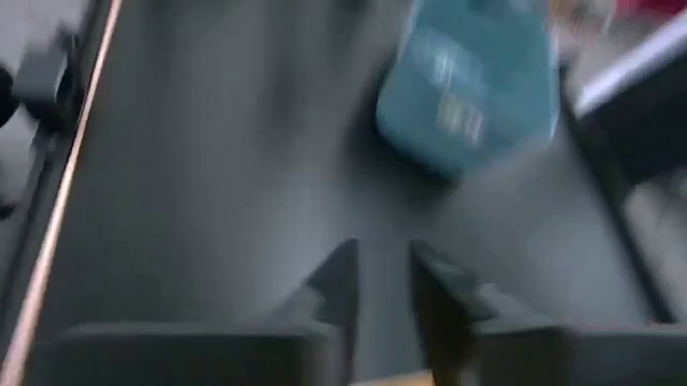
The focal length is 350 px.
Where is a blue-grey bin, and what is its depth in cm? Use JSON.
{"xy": [471, 97], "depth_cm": 33.3}
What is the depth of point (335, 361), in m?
0.063
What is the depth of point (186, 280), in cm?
27.2
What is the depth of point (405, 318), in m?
0.328
